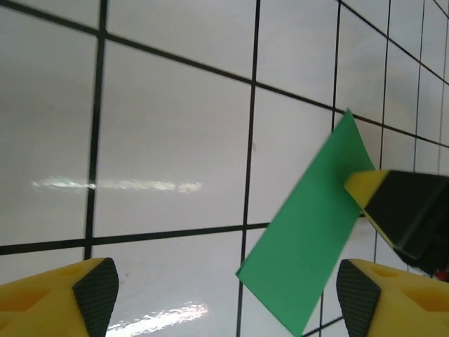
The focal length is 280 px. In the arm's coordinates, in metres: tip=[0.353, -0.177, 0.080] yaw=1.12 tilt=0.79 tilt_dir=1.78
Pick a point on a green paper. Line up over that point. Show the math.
Green paper: at (285, 270)
Spot straight below the gripper: (144, 232)
Offset right in the image ≈ 0.115 m
Offset up in the image ≈ -0.048 m
Image right, in the arm's axes = (cos(yaw), sin(yaw)) = (cos(1.12), sin(1.12)) = (0.436, 0.900)
Image up, in the arm's axes = (-sin(yaw), cos(yaw)) = (-0.900, 0.436)
Move = offset right × image right + offset up × image up = 0.115 × (0.436, 0.900) + (-0.048) × (-0.900, 0.436) = (0.093, 0.083) m
New position = tip + move = (0.353, -0.177) + (0.093, 0.083) = (0.446, -0.094) m
Distance to move = √(0.093² + 0.083²) = 0.125 m
Lined up already (within 0.02 m)? 0.125 ≥ 0.02, so no
